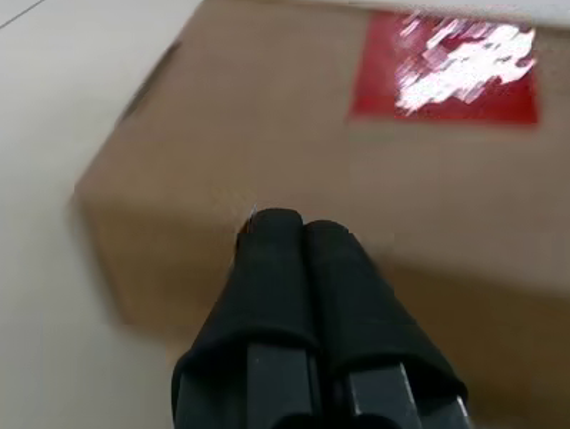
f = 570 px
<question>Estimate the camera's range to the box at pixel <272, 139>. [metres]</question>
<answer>0.125 metres</answer>
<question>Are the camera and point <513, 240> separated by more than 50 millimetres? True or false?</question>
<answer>true</answer>
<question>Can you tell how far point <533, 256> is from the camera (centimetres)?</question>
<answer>10.0 centimetres</answer>
